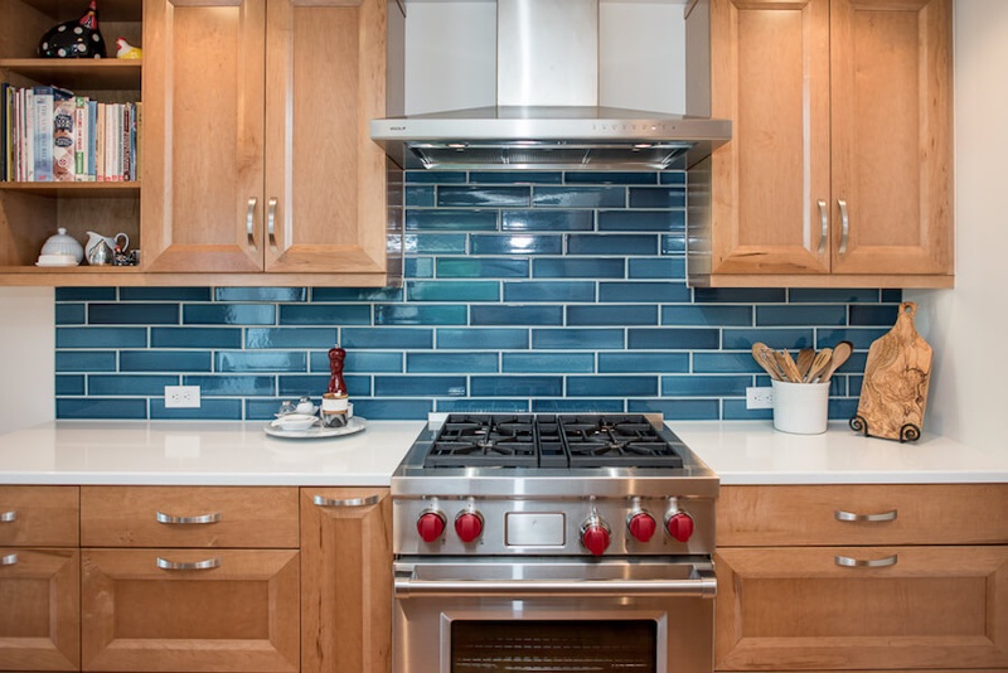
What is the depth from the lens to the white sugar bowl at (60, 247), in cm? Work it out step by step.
Edges: (39, 251), (83, 251)
True span across the view ~ 13.4 cm
Span in the image = 83 - 39 = 44 px
Focal length ~ 650 px
Depth = focal length * true span / span in the image = 650 * 13.4 / 44 = 198.0 cm
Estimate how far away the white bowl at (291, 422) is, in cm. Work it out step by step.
Edges: (271, 422), (317, 422)
True span across the view ~ 13.8 cm
Span in the image = 317 - 271 = 46 px
Depth = focal length * true span / span in the image = 650 * 13.8 / 46 = 195.0 cm
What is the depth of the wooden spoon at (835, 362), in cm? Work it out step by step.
Edges: (848, 341), (821, 383)
True span across the view ~ 15.7 cm
Span in the image = sqrt((848 - 821)**2 + (383 - 341)**2) = 50 px
Depth = focal length * true span / span in the image = 650 * 15.7 / 50 = 204.1 cm
